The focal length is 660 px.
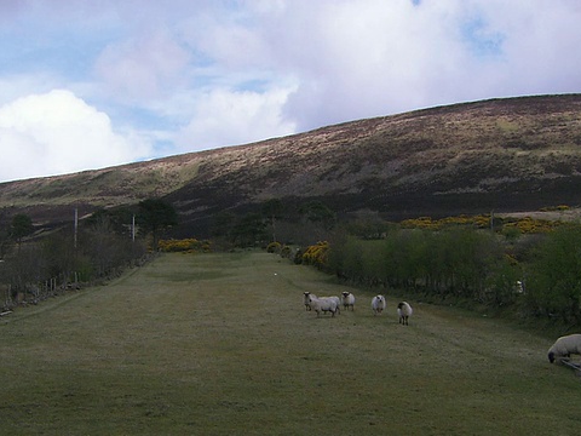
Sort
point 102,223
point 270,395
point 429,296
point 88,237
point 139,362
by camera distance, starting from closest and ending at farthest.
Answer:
point 270,395 < point 139,362 < point 429,296 < point 88,237 < point 102,223

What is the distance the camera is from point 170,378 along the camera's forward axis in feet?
51.6

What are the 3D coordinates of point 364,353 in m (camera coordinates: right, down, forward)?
(2.28, 4.13, 20.24)

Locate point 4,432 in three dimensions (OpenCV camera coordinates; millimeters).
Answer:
(-4816, 3616, 11082)

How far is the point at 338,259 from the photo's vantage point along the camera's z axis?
2171 inches

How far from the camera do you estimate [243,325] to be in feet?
88.9

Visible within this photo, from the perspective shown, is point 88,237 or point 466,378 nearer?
point 466,378

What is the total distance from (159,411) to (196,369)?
4.26 m

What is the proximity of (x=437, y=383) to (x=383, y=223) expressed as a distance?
2396 inches

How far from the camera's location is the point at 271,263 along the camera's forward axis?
7649 cm

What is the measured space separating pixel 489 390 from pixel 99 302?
89.6 ft

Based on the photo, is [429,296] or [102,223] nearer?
[429,296]

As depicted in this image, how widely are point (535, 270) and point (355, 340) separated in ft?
29.9

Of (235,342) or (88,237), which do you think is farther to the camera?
(88,237)

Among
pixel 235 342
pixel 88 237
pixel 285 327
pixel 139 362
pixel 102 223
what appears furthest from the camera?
pixel 102 223

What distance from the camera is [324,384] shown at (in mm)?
15428

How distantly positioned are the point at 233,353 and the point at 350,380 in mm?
4987

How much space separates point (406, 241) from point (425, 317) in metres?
12.2

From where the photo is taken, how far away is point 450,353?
67.2ft

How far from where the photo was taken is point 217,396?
13981mm

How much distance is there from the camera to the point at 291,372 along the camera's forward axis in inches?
659

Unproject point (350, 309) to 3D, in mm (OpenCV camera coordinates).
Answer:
(3083, 4705, 34023)

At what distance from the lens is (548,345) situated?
2327 centimetres
